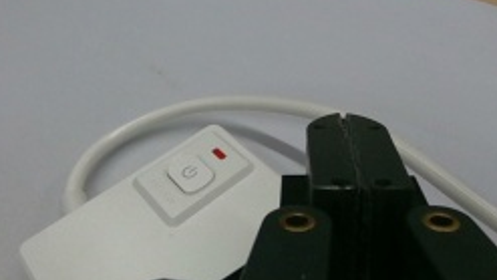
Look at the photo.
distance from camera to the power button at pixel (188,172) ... 6 inches
